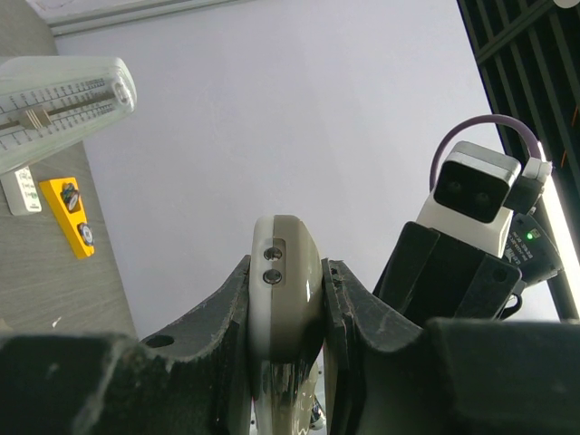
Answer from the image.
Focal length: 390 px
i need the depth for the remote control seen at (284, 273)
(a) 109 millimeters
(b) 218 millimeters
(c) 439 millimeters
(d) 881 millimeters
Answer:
(a)
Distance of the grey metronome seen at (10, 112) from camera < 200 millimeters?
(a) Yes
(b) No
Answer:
(b)
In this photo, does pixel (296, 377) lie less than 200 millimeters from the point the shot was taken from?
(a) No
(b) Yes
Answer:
(b)
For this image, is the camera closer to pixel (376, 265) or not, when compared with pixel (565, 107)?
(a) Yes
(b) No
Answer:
(a)
